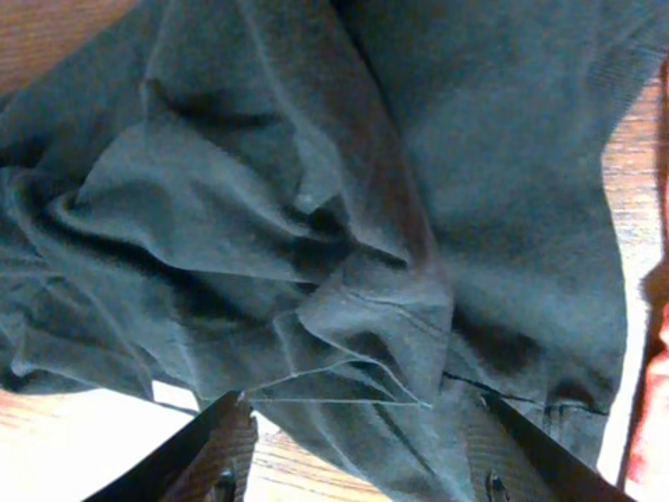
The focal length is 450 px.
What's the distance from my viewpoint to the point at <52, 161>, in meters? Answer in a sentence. Measured from the camera, the point at <52, 161> is 0.197 meters away.
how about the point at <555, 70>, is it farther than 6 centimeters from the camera Yes
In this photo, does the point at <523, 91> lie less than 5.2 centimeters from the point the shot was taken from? No
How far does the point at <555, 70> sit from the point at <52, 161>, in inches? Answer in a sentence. The direct distance between the point at <52, 161> and the point at <555, 70> works out to 7.7 inches.
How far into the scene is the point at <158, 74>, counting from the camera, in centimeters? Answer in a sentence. The distance from the camera to the point at <158, 74> is 15.2 centimeters.
